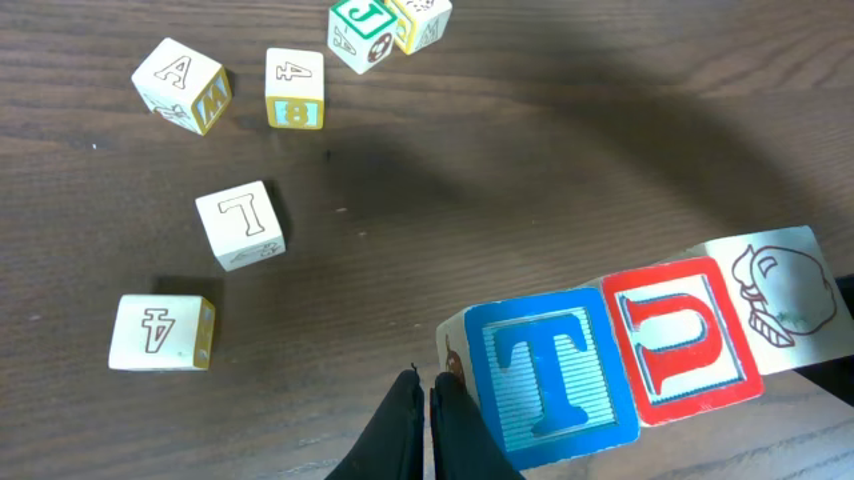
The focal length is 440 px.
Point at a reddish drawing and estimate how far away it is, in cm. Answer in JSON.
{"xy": [793, 302], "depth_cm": 9.5}
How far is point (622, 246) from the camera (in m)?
0.282
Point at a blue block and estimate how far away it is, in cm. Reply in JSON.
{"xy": [558, 412], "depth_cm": 7.9}
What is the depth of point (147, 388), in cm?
19.1
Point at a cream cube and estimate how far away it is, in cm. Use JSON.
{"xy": [179, 79], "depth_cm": 20.7}
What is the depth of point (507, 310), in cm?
8.2
